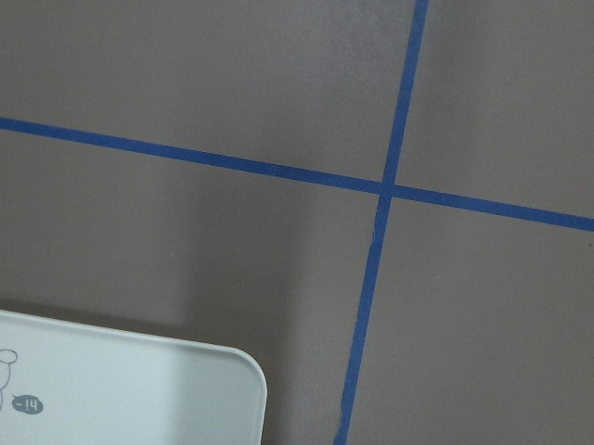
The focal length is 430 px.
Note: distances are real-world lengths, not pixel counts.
* **point 494,232 / point 383,16 distance:** 8 inches
* **sensor-to-point 473,291 distance:** 14 inches
* **camera depth of point 189,222:** 14 inches
